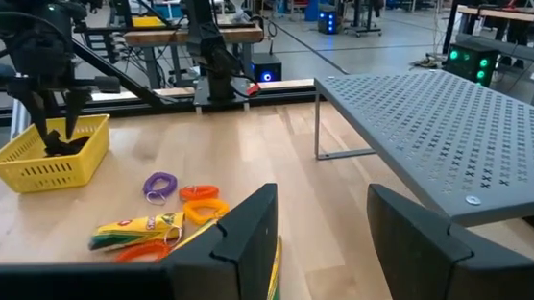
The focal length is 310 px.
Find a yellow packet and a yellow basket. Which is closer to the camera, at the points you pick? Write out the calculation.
Yellow packet: at (133, 232), depth ≈ 34.3 cm
Yellow basket: at (33, 173), depth ≈ 41.9 cm
Comparison: 34.3 < 41.9
Closer: yellow packet
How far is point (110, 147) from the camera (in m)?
0.558
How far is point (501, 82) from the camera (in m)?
3.391
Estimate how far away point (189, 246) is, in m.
0.063
